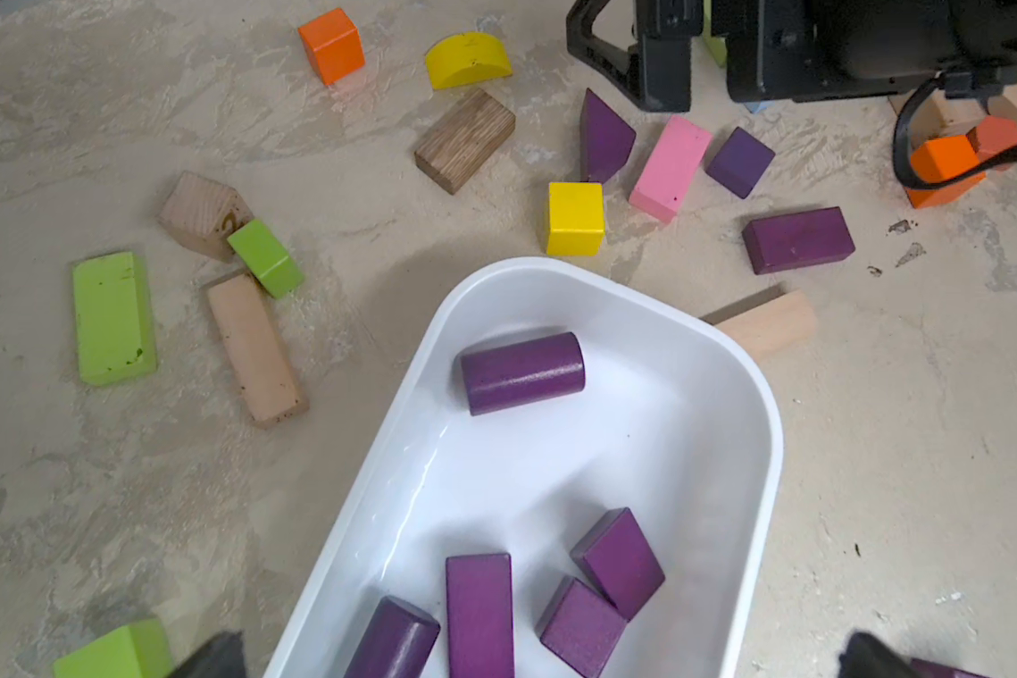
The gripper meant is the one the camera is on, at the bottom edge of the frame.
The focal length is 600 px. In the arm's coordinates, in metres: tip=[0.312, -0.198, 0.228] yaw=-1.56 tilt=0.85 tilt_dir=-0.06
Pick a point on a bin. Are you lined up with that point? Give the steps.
Bin: pixel (533, 476)
Spot straight below the gripper: (513, 603)
Offset right in the image ≈ 0.010 m
Offset up in the image ≈ 0.054 m
Image right, in the arm's axes = (cos(yaw), sin(yaw)) = (cos(-1.56), sin(-1.56)) = (0.011, -1.000)
Image up, in the arm's axes = (-sin(yaw), cos(yaw)) = (1.000, 0.011)
Move = offset right × image right + offset up × image up = 0.010 × (0.011, -1.000) + 0.054 × (1.000, 0.011) = (0.054, -0.009) m
Goal = tip + move = (0.312, -0.198) + (0.054, -0.009) = (0.366, -0.207) m
Length of the move = √(0.054² + (-0.009)²) = 0.055 m
Lined up (within 0.02 m)? 0.055 ≥ 0.02, so no
